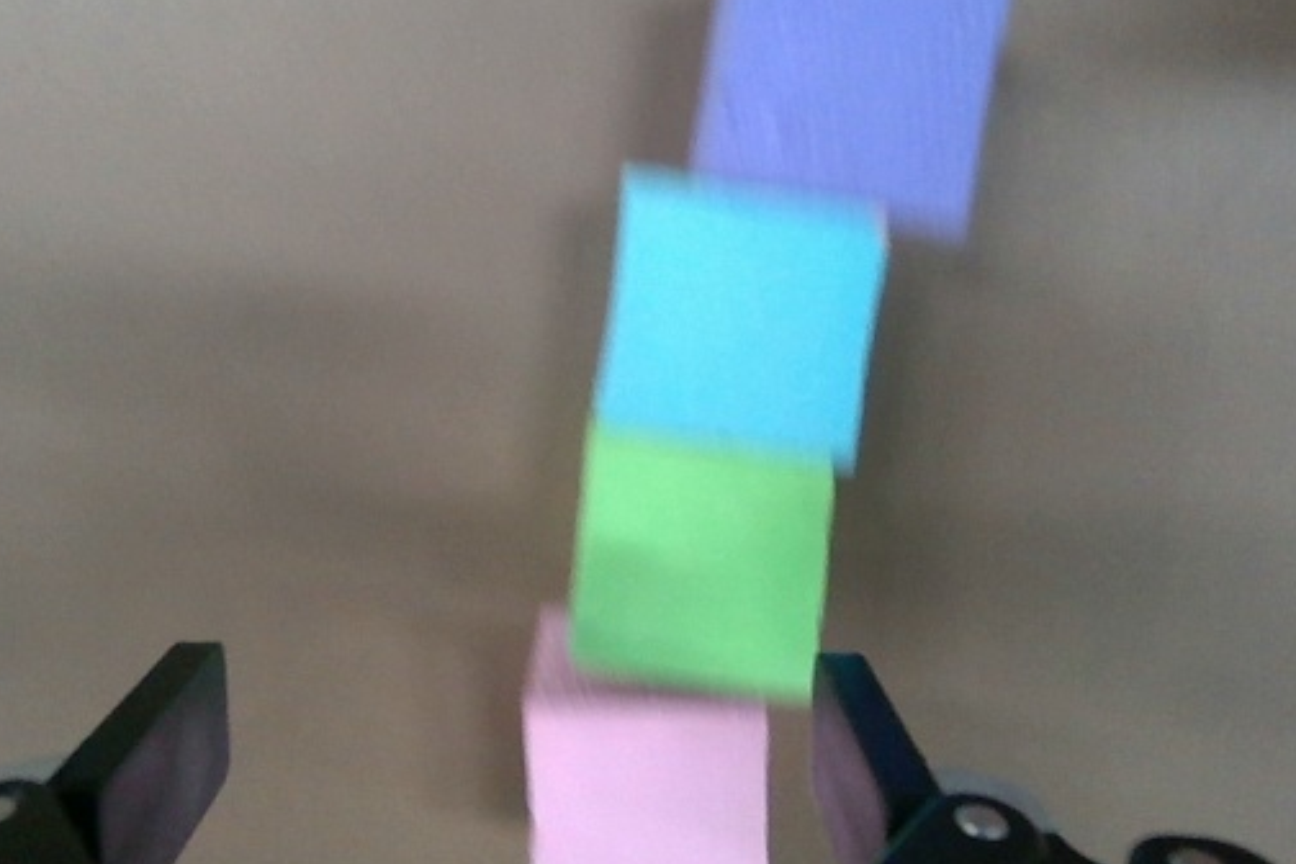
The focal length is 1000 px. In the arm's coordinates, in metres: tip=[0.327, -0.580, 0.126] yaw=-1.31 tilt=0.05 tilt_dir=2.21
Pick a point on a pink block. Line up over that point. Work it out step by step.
Pink block: at (651, 811)
Spot straight below the gripper: (571, 489)
Offset right in the picture ≈ 0.022 m
Offset up in the picture ≈ -0.058 m
Picture right, in the arm's axes = (cos(yaw), sin(yaw)) = (cos(-1.31), sin(-1.31)) = (0.258, -0.966)
Picture up, in the arm's axes = (-sin(yaw), cos(yaw)) = (0.966, 0.258)
Move = offset right · picture right + offset up · picture up = 0.022 · (0.258, -0.966) + (-0.058) · (0.966, 0.258) = (-0.050, -0.036) m
Goal = tip + move = (0.327, -0.580) + (-0.050, -0.036) = (0.277, -0.616) m
Distance to move = √((-0.050)² + (-0.036)²) = 0.062 m
Lined up to begin with (within 0.02 m)? 0.062 ≥ 0.02, so no
